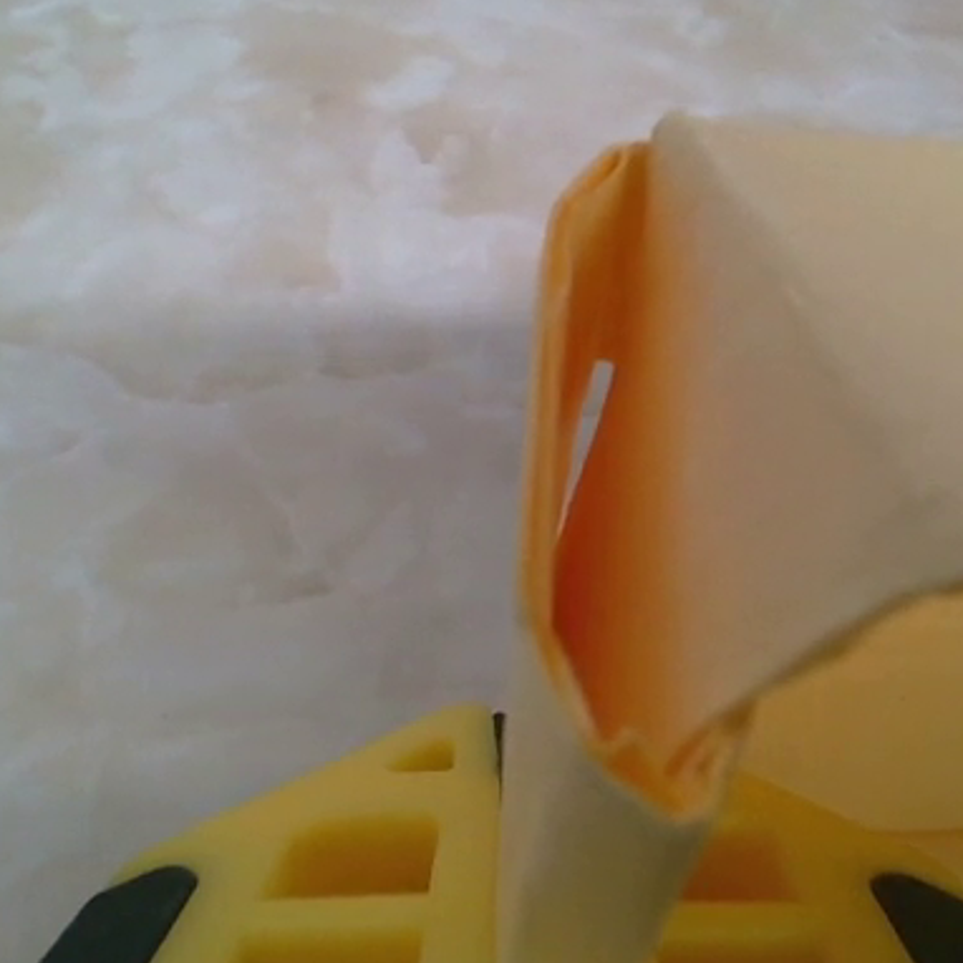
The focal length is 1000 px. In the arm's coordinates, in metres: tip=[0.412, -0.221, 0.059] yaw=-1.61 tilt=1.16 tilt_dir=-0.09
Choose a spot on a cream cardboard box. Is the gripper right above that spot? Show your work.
Cream cardboard box: at (949, 530)
Where the gripper would land: (491, 897)
Offset right in the image ≈ 0.012 m
Offset up in the image ≈ -0.010 m, ignoring height (the point only appears above the landing spot because of the viewpoint)
Image right, in the arm's axes = (cos(yaw), sin(yaw)) = (cos(-1.61), sin(-1.61)) = (-0.039, -0.999)
Image up, in the arm's axes = (-sin(yaw), cos(yaw)) = (0.999, -0.039)
Move = offset right × image right + offset up × image up = 0.012 × (-0.039, -0.999) + (-0.010) × (0.999, -0.039) = (-0.010, -0.012) m
Target = tip + move = (0.412, -0.221) + (-0.010, -0.012) = (0.402, -0.233) m
Distance to move = √((-0.010)² + (-0.012)²) = 0.016 m
Lined up (within 0.02 m)? 0.016 < 0.02, so yes
